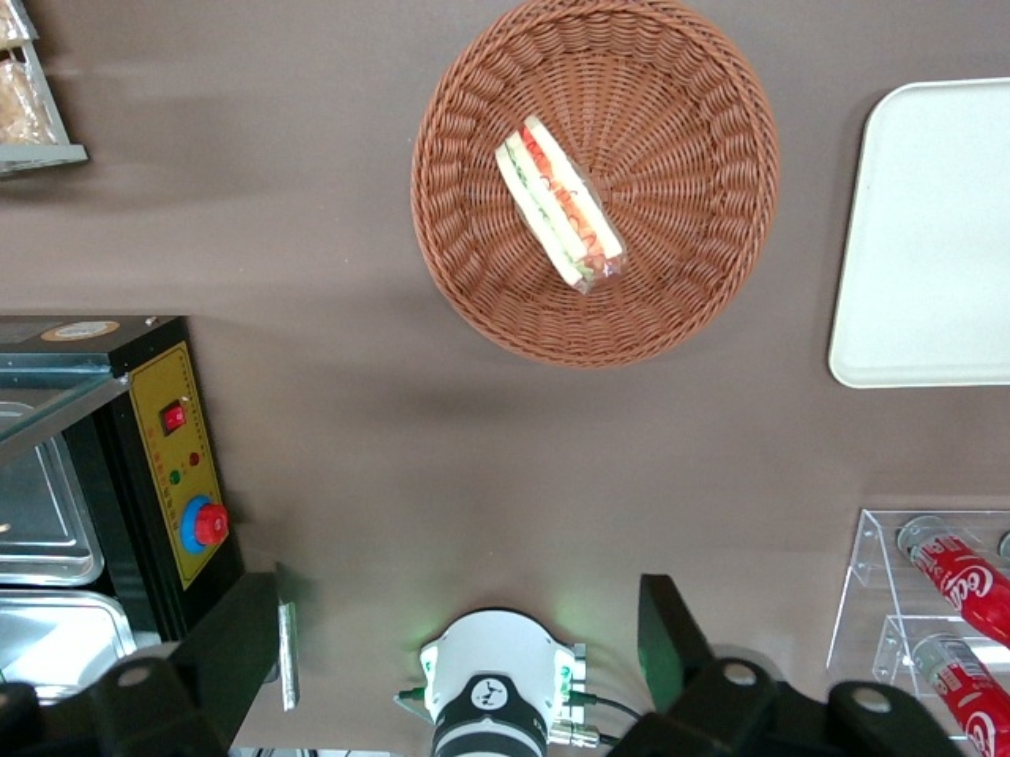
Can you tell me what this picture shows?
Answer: It shows a view from above of a wrapped sandwich in a round wicker basket, with a pale tray, red bottles in a clear rack, a black machine with a knob and switch, and part of a white robot around it.
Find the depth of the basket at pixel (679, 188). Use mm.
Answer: 525
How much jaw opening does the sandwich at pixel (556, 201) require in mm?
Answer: 51
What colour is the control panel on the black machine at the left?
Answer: The control panel is yellow.
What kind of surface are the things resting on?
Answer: They are on a plain, smooth, greyish-brown surface.
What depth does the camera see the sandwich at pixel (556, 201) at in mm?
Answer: 462
